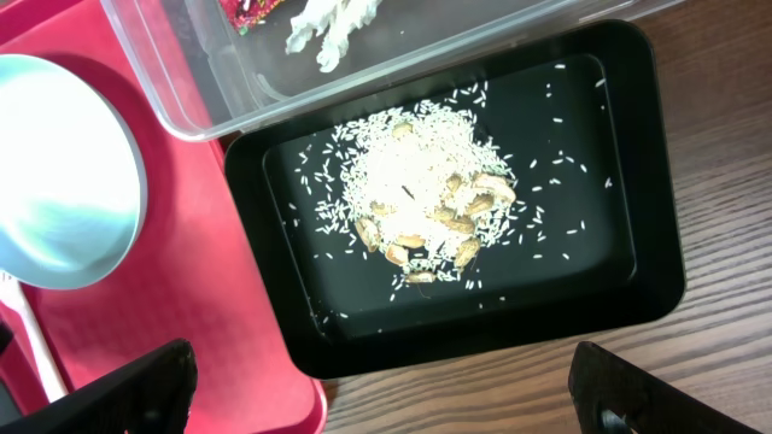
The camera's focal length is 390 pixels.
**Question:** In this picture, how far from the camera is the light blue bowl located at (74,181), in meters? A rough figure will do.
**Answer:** roughly 0.32 m

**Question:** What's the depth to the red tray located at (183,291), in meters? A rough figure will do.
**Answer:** roughly 0.33 m

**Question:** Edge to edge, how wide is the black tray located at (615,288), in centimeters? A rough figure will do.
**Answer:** roughly 27 cm

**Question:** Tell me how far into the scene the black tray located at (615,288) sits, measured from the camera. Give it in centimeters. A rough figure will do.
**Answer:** roughly 28 cm

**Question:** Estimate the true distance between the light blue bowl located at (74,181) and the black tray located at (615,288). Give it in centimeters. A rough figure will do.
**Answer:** roughly 43 cm

